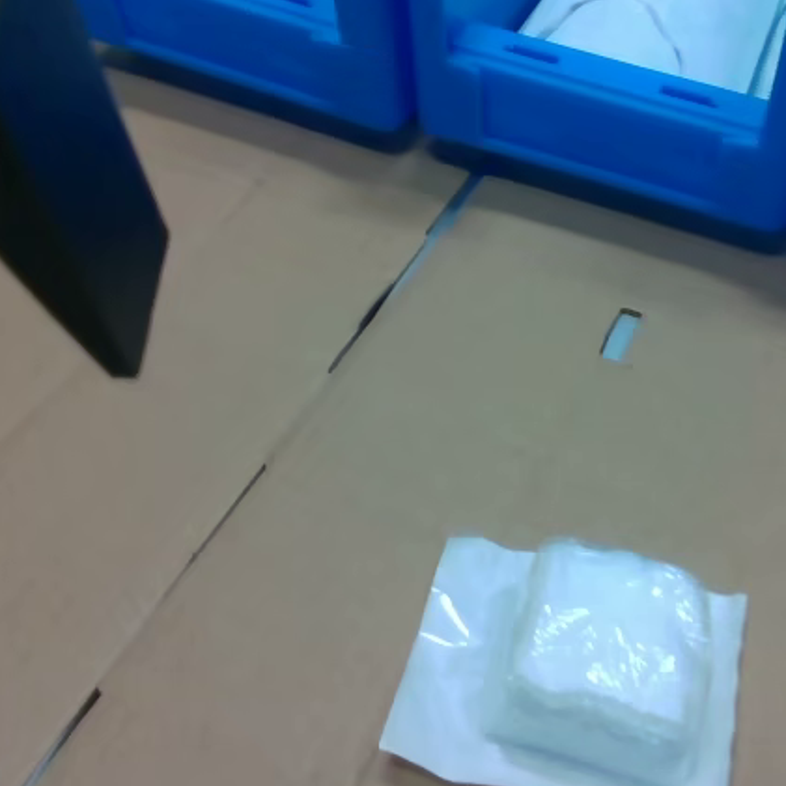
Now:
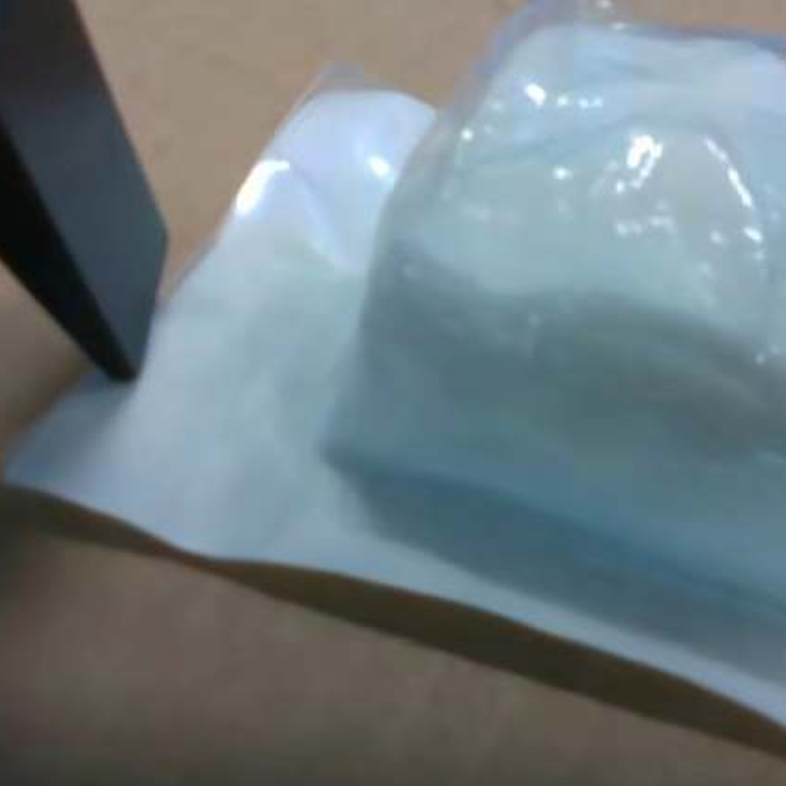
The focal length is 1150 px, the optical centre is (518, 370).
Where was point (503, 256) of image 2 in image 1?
[551, 679]
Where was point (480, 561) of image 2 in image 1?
[547, 776]
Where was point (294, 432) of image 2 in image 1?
[472, 726]
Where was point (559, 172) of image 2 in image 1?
[568, 648]
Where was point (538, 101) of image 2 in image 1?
[556, 606]
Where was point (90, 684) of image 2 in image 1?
out of view
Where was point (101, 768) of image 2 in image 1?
out of view
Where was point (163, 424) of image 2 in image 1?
[424, 728]
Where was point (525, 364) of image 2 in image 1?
[560, 714]
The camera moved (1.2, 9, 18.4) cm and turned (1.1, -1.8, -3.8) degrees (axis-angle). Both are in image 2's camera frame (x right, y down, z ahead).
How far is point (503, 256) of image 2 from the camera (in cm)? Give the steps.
Match in image 1: (551, 679)
Lens distortion: small
With the camera's turn undone = (551, 679) rotated by (-1.1, 1.8, 3.8) degrees = (566, 706)
Shift in y = 706 - 256 = 450 px
Pixels from centre = 706 - 370 = 336 px
Depth = (focal length * move down - pixels from centre * move ahead) / shift = (1150 * 9 - 336 * 18.4) / 450 = (10350 - 6182.4) / 450 = 4167.6 / 450 = 9.3 cm
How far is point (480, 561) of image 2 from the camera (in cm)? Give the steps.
Match in image 1: (547, 776)
Lens distortion: small
With the camera's turn undone = (547, 776) rotated by (-1.1, 1.8, 3.8) degrees = (556, 804)
Shift in y = 804 - 561 = 243 px
Pixels from centre = 804 - 370 = 434 px
Depth = (focal length * move down - pixels from centre * move ahead) / shift = (1150 * 9 - 434 * 18.4) / 243 = (10350 - 7985.6) / 243 = 2364.4 / 243 = 9.7 cm
